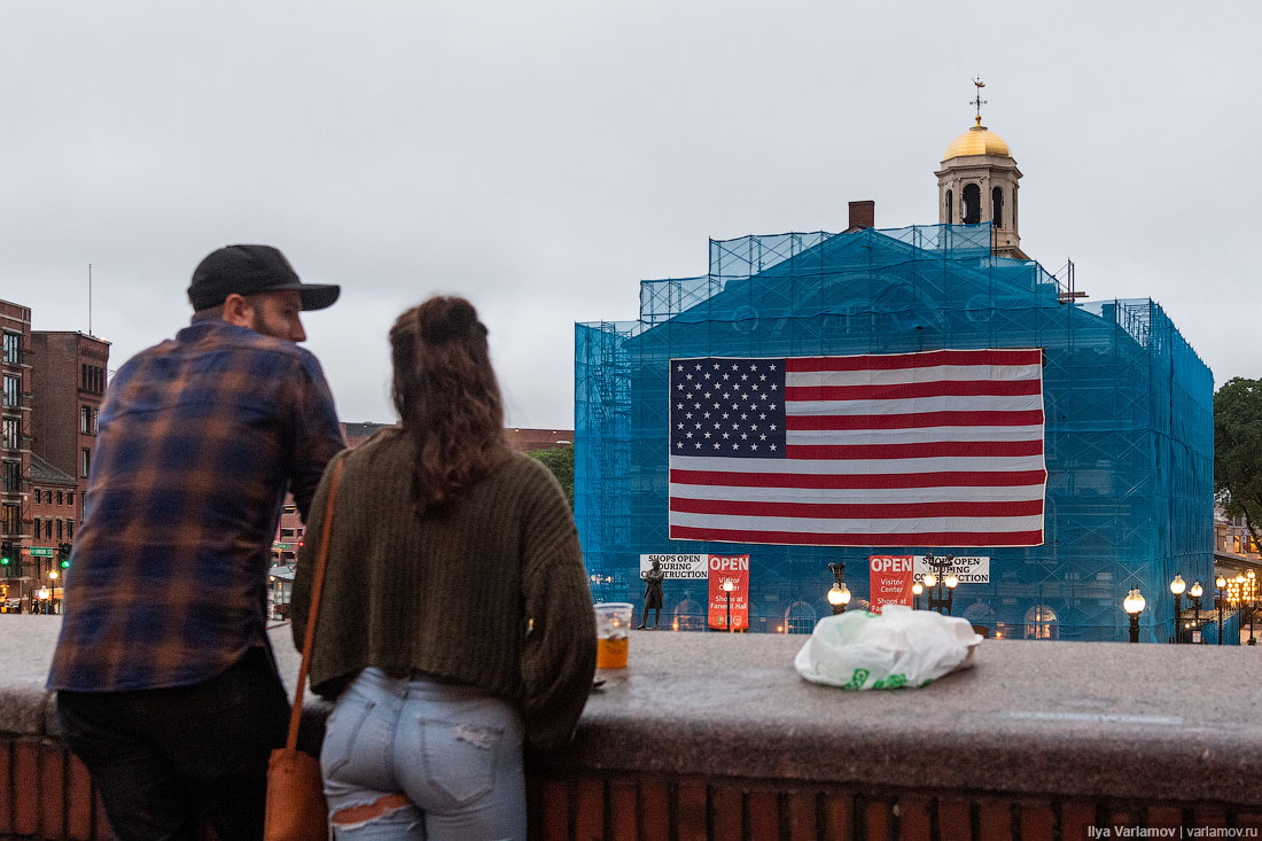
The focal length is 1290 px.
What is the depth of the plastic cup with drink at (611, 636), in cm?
332.0
